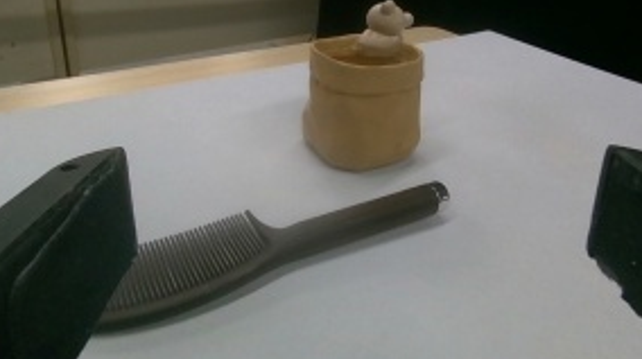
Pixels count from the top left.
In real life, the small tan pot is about 114 mm long.
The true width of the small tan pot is 75 mm.
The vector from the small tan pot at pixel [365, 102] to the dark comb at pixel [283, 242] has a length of 108 mm.
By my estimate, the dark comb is 252 mm from the camera.
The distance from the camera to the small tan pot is 312 mm.
